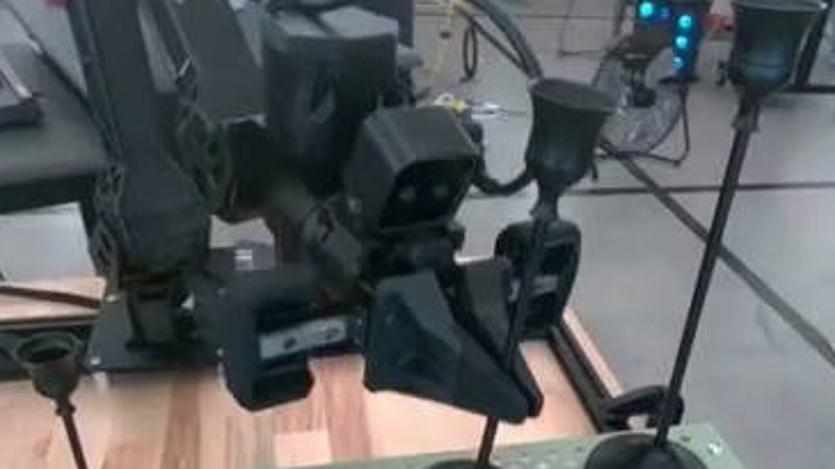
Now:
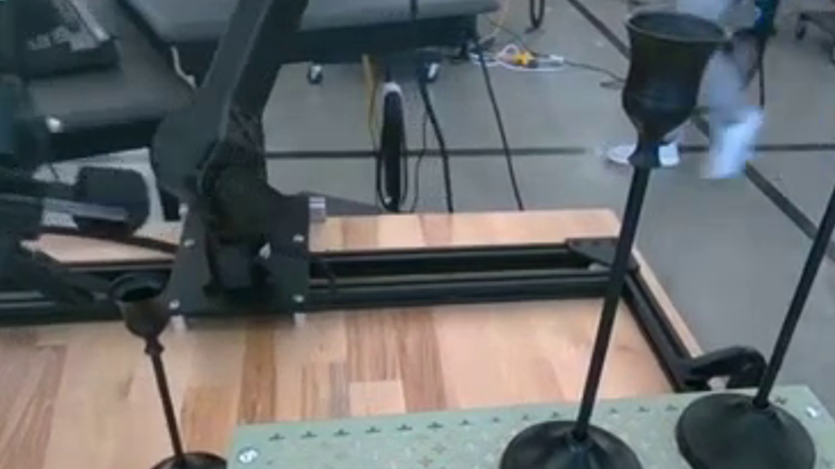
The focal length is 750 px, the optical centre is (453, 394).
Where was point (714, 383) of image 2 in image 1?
[634, 422]
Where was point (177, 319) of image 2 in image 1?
[99, 375]
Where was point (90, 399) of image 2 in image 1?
[6, 460]
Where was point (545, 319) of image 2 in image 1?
hidden
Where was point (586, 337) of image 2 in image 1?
hidden
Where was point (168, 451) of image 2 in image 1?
out of view
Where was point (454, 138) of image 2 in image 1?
hidden
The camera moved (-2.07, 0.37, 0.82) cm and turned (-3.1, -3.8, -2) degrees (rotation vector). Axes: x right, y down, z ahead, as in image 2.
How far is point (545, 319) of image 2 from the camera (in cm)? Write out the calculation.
Match in image 1: hidden, so can't triangulate
Depth by eye ≈ 69.5 cm
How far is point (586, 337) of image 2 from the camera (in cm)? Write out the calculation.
Match in image 1: hidden, so can't triangulate
Depth by eye ≈ 67.6 cm
